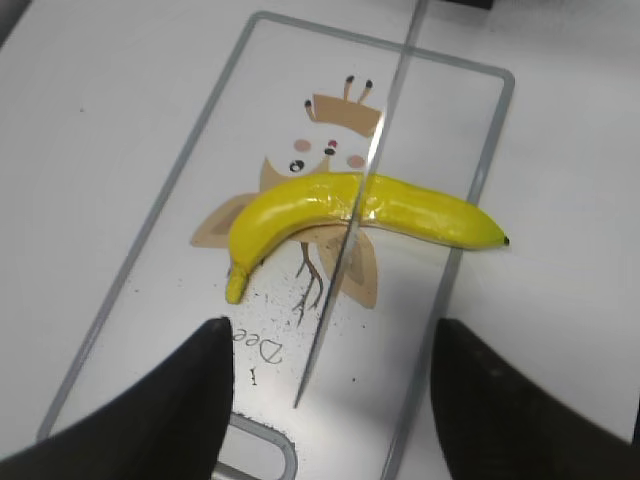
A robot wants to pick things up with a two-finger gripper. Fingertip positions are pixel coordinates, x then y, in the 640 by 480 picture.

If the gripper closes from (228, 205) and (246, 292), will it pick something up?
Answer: No

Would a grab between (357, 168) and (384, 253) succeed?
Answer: Yes

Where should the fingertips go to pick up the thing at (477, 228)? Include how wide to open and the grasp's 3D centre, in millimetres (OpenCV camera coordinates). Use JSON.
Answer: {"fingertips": [[341, 169], [358, 248]], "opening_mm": 60, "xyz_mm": [19, -12, 340]}

